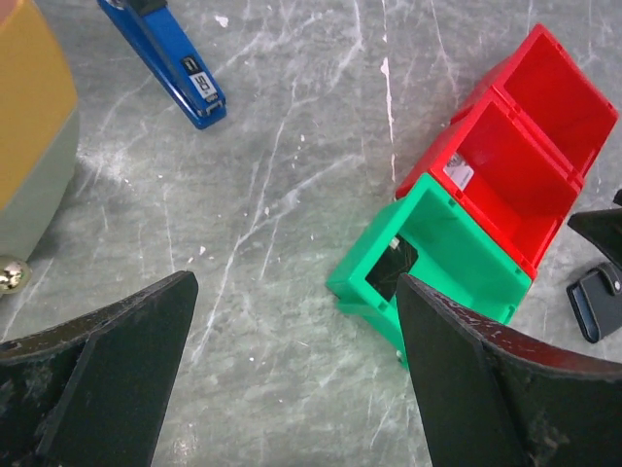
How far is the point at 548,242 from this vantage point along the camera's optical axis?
15.84 inches

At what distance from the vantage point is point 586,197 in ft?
1.63

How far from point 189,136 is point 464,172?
29.6cm

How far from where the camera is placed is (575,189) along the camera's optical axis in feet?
1.23

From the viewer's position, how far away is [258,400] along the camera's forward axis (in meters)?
0.32

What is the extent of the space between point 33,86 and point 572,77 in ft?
1.61

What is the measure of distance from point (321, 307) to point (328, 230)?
0.242ft

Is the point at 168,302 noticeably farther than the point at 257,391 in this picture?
No

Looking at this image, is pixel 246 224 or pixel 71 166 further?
pixel 246 224

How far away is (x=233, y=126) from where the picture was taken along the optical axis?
13.85 inches

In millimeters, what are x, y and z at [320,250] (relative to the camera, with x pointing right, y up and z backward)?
(10, -14, -361)

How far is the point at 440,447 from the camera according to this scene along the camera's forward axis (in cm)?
10.7

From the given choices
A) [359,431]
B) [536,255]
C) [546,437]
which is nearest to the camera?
[546,437]

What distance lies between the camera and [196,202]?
0.33m

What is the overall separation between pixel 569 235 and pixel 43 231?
555 mm

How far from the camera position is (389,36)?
429mm

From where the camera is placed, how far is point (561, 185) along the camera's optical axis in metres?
0.38

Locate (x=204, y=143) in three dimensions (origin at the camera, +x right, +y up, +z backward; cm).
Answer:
(-9.5, 8.3, -34.1)

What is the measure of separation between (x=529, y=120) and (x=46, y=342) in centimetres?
41.8

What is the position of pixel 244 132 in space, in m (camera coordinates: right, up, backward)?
(-0.061, 0.096, -0.354)

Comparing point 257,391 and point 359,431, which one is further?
point 359,431

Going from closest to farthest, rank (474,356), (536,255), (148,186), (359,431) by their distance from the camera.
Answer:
1. (474,356)
2. (148,186)
3. (359,431)
4. (536,255)

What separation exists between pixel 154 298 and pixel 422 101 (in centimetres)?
39.7
